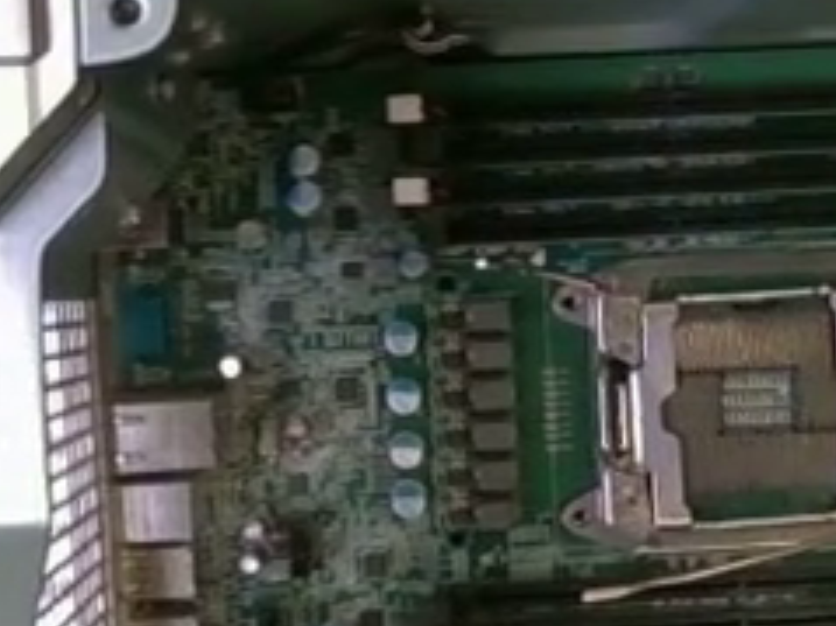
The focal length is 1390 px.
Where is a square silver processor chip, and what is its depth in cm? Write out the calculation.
Position in the image: (757, 375)
Opposite edges: (748, 260), (761, 547)
Apparent size = √((761 - 748)² + (547 - 260)²) = 287 px
True size ≈ 7.4 cm
Depth = focal length · true size / apparent size = 1390 · 7.4 / 287 = 35.8 cm
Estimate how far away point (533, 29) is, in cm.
34.7
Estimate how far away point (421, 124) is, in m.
0.34
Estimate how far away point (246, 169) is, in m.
0.35
